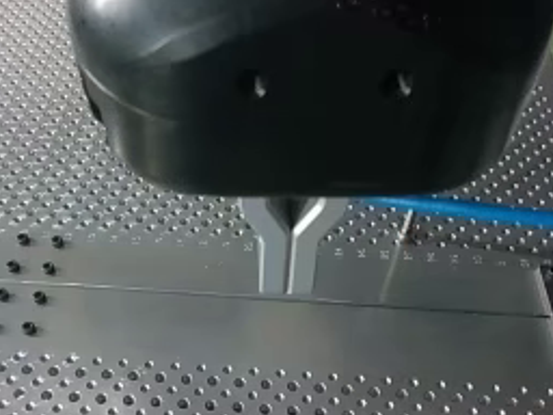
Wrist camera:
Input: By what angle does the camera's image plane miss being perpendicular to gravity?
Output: 44°
